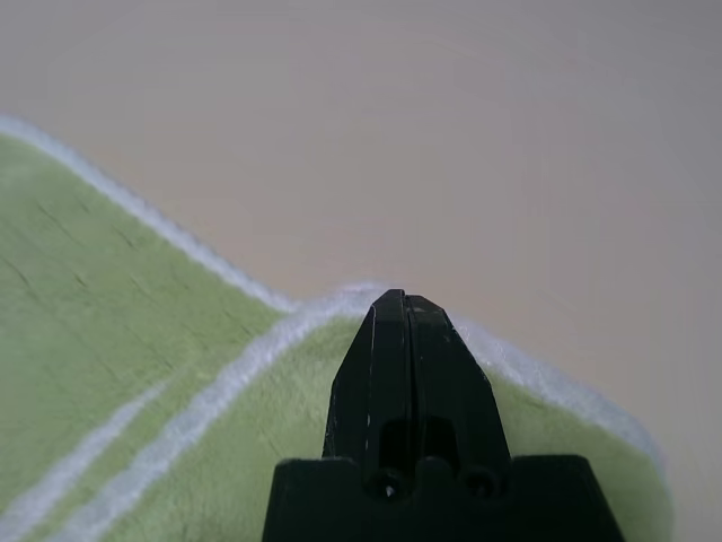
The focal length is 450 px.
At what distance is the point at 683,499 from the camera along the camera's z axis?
136 mm

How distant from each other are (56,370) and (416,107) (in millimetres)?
234

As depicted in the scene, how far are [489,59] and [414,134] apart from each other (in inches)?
3.85

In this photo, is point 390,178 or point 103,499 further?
point 390,178

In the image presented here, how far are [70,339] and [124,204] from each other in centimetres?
7.1

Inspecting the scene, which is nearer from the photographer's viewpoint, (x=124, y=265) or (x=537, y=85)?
(x=124, y=265)

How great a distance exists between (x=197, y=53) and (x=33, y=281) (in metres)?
0.219

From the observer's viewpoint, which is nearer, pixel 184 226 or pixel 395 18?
pixel 184 226

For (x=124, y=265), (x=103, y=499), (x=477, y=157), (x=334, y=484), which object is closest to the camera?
(x=334, y=484)

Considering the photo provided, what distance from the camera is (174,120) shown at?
261 mm

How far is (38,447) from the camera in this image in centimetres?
14.3

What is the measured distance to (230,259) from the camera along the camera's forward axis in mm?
188

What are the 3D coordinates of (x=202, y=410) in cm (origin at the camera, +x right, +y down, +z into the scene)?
(-4.8, 4.3, 13.8)

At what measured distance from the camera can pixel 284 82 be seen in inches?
11.58

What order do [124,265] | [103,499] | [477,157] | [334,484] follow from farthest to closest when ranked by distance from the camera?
[477,157], [124,265], [103,499], [334,484]

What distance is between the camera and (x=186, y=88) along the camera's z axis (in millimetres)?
286

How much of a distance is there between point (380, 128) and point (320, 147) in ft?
0.131

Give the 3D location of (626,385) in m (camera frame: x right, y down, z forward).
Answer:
(0.097, 0.041, 0.160)

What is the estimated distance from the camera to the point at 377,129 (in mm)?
261

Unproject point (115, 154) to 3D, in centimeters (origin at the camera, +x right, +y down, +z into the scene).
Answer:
(-12.9, -6.3, 23.5)

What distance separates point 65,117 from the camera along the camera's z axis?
258 mm

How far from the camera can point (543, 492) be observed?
6.2 cm

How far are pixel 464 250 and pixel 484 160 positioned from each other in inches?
2.82
